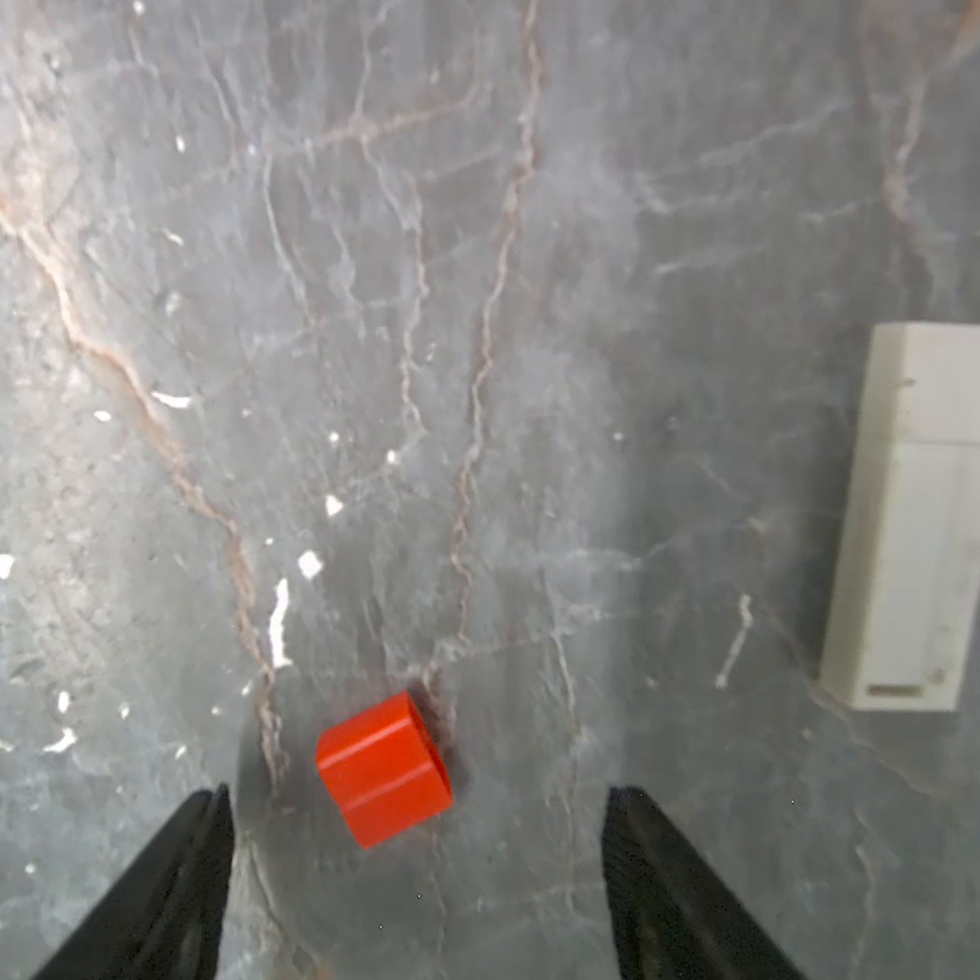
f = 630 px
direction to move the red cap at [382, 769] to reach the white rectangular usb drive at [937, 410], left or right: right
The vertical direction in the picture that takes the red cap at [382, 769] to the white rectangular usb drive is up.
